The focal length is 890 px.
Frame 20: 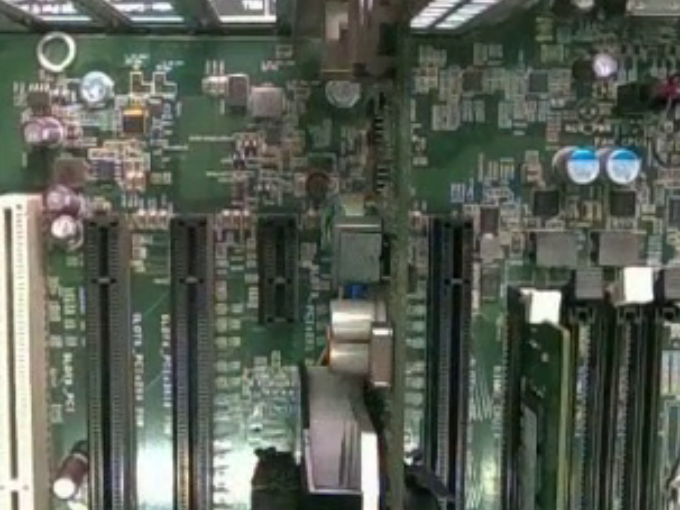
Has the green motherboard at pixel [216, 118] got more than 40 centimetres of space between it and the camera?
nope

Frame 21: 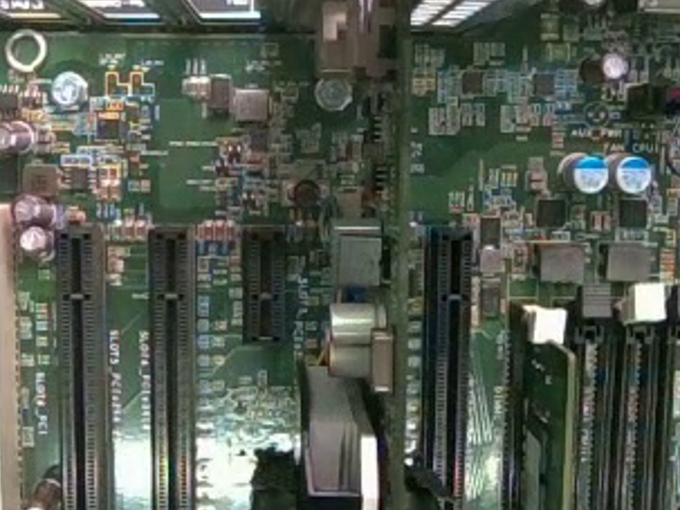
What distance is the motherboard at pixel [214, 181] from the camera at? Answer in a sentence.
The distance between the lens and the motherboard at pixel [214, 181] is 19.6 centimetres.

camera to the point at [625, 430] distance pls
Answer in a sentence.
From where the picture was taken, the point at [625, 430] is about 20.8 centimetres away.

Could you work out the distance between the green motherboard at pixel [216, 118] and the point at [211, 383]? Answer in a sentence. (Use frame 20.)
The vector from the green motherboard at pixel [216, 118] to the point at [211, 383] has a length of 6.4 centimetres.

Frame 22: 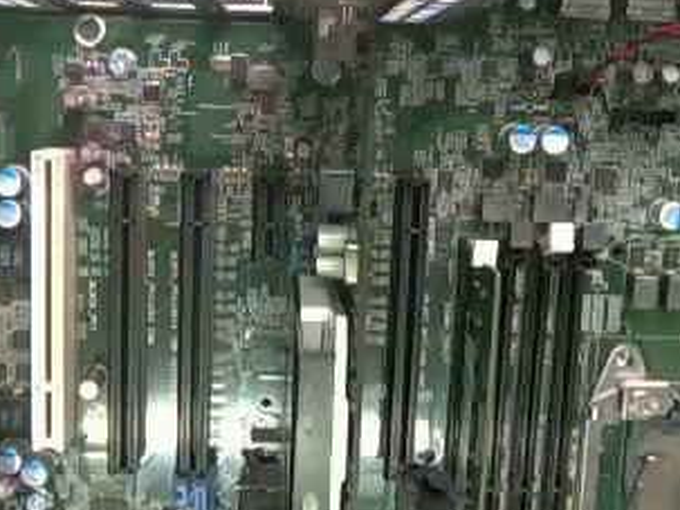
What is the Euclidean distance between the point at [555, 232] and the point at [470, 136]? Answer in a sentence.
As the crow flies, the point at [555, 232] to the point at [470, 136] is 3.4 centimetres.

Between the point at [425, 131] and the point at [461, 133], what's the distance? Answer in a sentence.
The 3D distance between the point at [425, 131] and the point at [461, 133] comes to 0.9 centimetres.

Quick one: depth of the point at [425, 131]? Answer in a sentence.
The depth of the point at [425, 131] is 22.7 centimetres.

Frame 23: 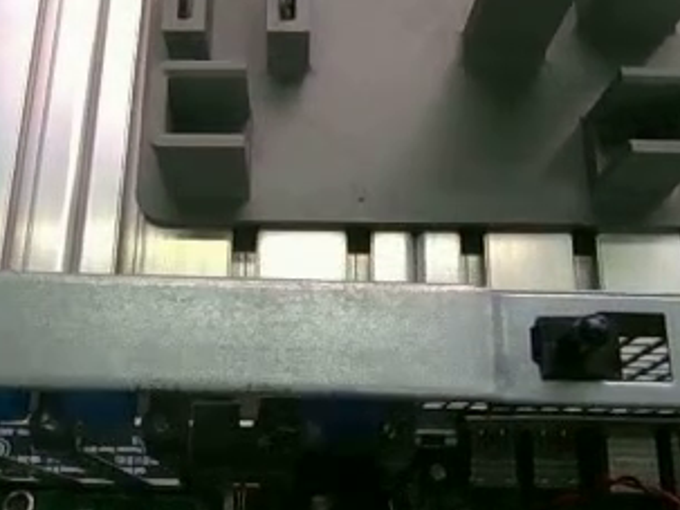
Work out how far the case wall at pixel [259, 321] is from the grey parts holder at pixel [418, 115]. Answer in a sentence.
In the real scene, the case wall at pixel [259, 321] and the grey parts holder at pixel [418, 115] are separated by 21.0 centimetres, point to point.

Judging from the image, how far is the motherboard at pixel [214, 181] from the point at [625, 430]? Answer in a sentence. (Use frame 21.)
The estimated distance from the point at [625, 430] to the motherboard at pixel [214, 181] is 11.0 centimetres.

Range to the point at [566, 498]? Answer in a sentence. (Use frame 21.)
The photo places the point at [566, 498] at a depth of 18.8 centimetres.

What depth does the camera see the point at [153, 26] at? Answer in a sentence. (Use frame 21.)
The point at [153, 26] sits 18.8 centimetres from the camera.

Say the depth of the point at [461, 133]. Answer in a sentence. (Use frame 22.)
The range from the camera to the point at [461, 133] is 22.7 centimetres.

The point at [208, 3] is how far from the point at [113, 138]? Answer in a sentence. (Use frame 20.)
Going straight from the point at [113, 138] to the point at [208, 3] covers 5.0 centimetres.

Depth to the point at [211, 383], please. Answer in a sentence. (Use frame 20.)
Judging by eye, the point at [211, 383] is 21.5 centimetres from the camera.

